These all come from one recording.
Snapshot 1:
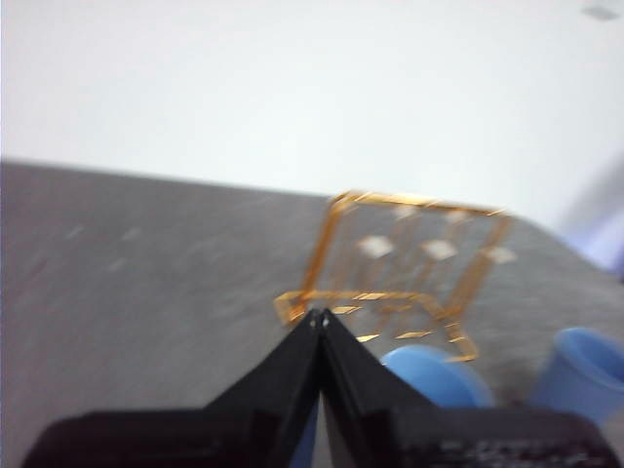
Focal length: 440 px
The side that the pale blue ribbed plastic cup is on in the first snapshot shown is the right.
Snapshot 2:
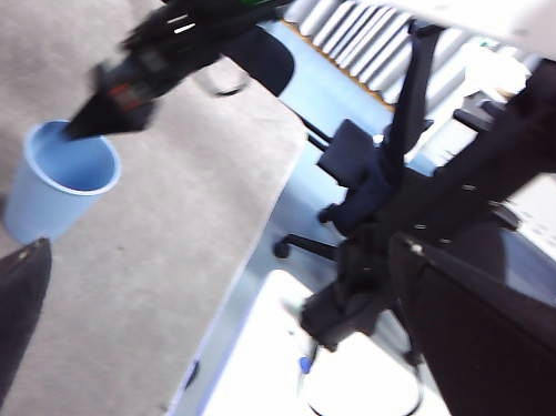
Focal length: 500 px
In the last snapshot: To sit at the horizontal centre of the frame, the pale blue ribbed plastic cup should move right.
